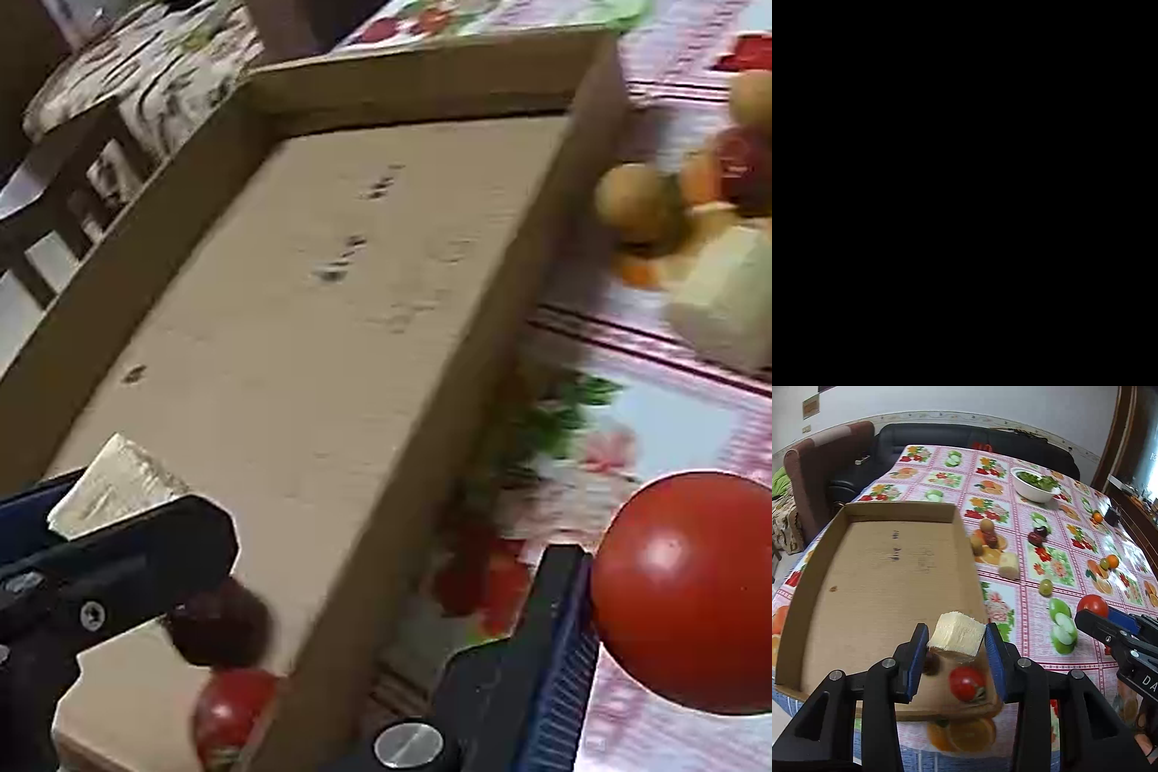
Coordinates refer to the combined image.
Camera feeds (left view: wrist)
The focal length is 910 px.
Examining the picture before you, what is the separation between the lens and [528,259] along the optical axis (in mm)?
273

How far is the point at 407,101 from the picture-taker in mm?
395

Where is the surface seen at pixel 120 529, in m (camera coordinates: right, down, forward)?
(-0.053, 0.027, 0.170)

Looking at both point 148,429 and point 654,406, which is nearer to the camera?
point 654,406

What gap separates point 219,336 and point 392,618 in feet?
0.54

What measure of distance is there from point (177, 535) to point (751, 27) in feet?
1.02

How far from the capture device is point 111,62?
7.867 feet

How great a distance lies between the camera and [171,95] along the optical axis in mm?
1941

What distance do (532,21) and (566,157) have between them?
0.608 ft

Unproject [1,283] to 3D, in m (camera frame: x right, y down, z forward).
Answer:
(-1.384, -0.323, 3.000)

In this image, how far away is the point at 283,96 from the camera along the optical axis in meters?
0.44

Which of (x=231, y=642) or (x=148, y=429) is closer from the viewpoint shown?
(x=231, y=642)

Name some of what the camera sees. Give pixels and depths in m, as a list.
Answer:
- big tomato [720,616]: 0.101 m

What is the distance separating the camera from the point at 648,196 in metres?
0.28

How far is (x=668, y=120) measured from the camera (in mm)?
328

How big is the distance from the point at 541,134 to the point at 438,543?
7.17 inches

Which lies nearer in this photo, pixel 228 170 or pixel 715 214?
pixel 715 214

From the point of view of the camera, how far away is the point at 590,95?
299 mm
